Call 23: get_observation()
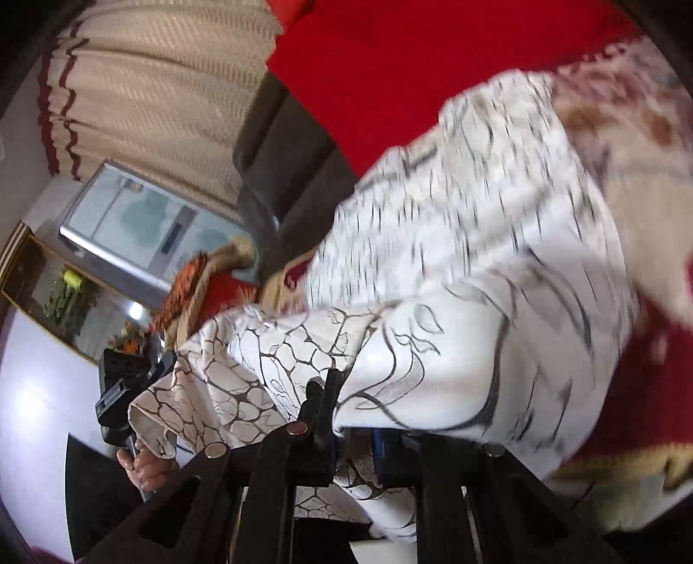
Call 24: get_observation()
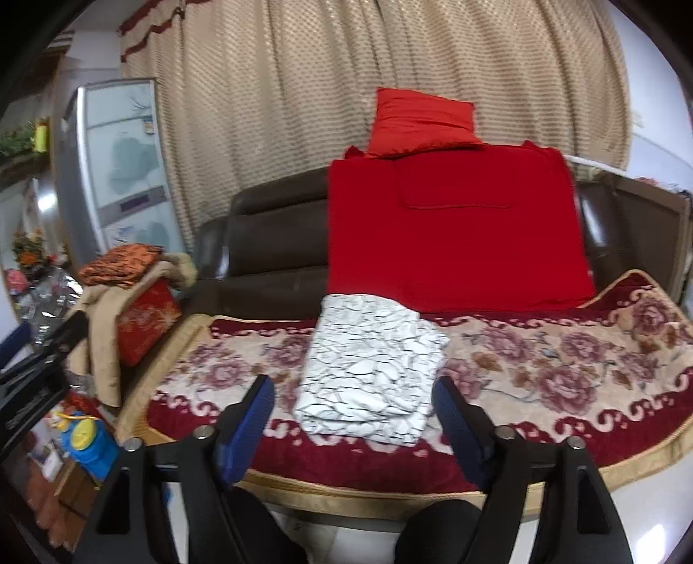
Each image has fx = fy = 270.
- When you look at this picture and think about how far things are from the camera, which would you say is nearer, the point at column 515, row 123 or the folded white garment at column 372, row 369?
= folded white garment at column 372, row 369
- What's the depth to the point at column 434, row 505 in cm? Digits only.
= 29.4
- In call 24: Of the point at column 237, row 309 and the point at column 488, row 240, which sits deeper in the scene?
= point at column 237, row 309
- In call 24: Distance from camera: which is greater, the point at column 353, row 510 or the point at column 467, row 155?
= point at column 467, row 155
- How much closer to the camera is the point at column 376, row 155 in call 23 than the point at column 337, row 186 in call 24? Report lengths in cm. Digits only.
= 32.7
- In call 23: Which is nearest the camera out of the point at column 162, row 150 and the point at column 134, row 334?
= point at column 162, row 150
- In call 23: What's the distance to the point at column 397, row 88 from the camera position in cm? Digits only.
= 37.6
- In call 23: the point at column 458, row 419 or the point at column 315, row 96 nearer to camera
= point at column 458, row 419
